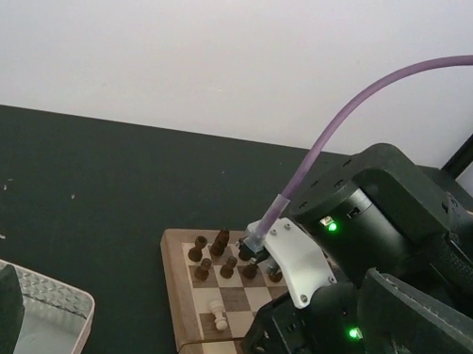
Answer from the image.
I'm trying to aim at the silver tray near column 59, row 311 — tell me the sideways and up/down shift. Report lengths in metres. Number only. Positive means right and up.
-0.13, -0.22
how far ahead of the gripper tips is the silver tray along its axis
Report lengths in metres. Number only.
0.19
